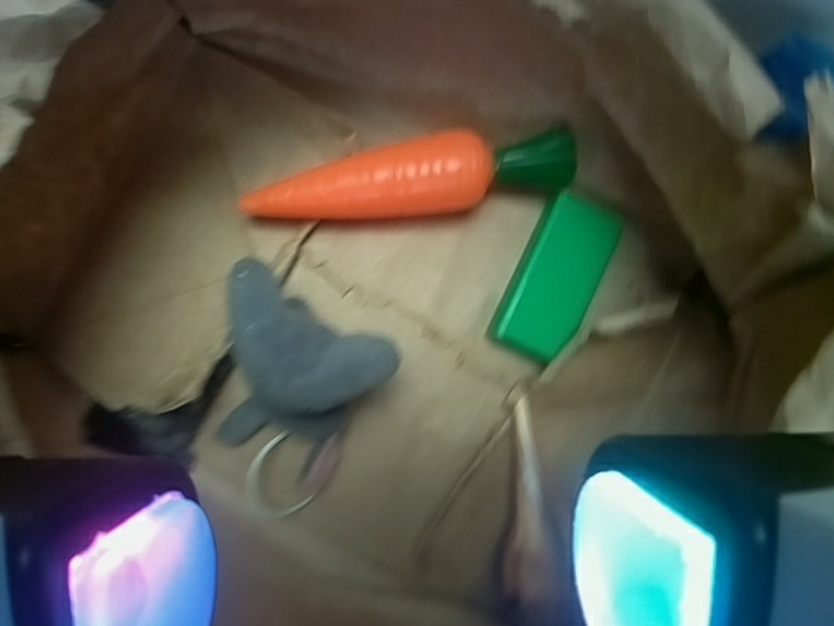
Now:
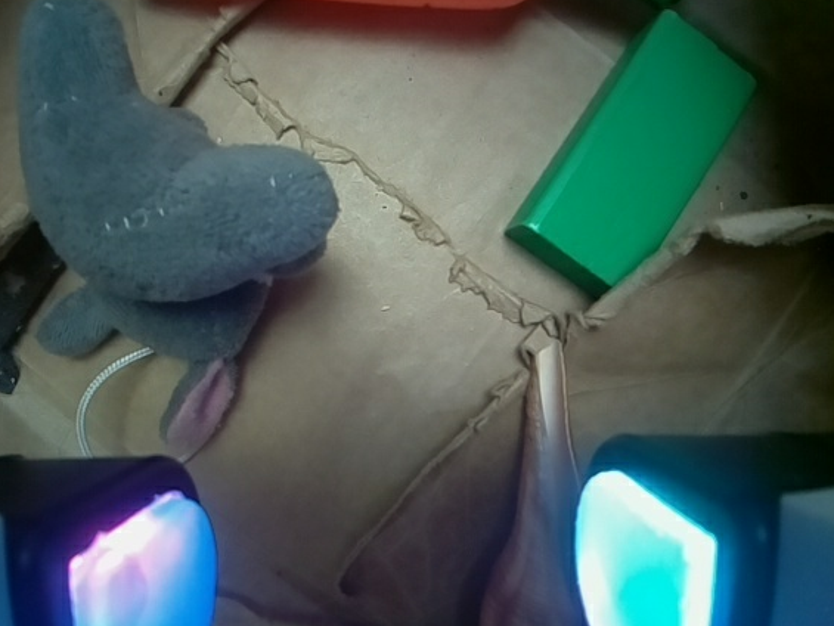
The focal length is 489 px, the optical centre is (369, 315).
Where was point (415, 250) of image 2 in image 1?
[433, 353]
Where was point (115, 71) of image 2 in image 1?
[278, 302]
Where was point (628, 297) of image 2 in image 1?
[560, 367]
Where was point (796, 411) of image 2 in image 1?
[683, 417]
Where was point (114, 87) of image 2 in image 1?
[280, 311]
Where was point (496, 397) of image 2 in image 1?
[494, 435]
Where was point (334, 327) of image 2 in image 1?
[391, 404]
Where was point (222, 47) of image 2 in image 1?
[303, 247]
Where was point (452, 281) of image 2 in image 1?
[458, 368]
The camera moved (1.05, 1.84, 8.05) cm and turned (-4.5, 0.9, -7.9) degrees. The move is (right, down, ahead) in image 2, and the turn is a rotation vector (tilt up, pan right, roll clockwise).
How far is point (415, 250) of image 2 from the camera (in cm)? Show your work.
In image 1: (433, 353)
Lens distortion: small
Without the rotation = (433, 353) rotated by (4.5, -0.9, 7.9) degrees = (422, 322)
Parallax in y = 322 - 250 = 72 px
Pixels from centre = 322 - 315 = 7 px
Depth = (focal length * move down - pixels from centre * move ahead) / parallax = (489 * 1.84 - 7 * 8.05) / 72 = (899.76 - 56.35) / 72 = 843.41 / 72 = 11.7 cm
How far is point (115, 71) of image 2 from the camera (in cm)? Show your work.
In image 1: (278, 302)
Lens distortion: too large to triangulate
Depth: about 7.5 cm
